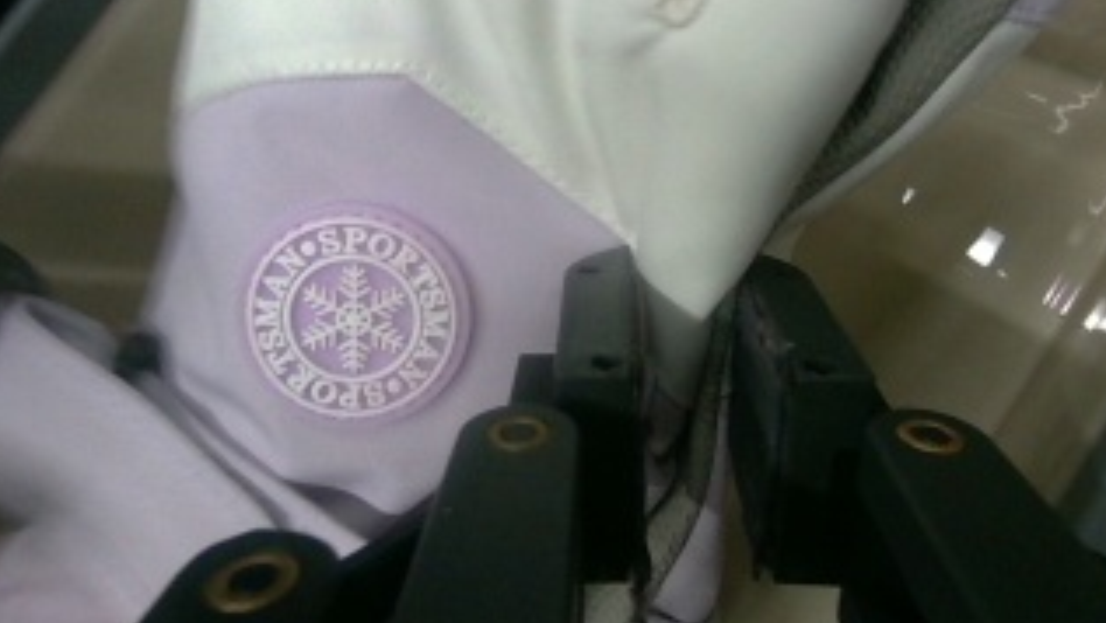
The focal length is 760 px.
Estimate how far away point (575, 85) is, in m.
0.10
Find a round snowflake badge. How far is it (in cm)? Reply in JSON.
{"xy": [355, 306], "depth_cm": 9.2}
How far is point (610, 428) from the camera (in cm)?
7.5
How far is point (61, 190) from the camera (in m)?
0.16
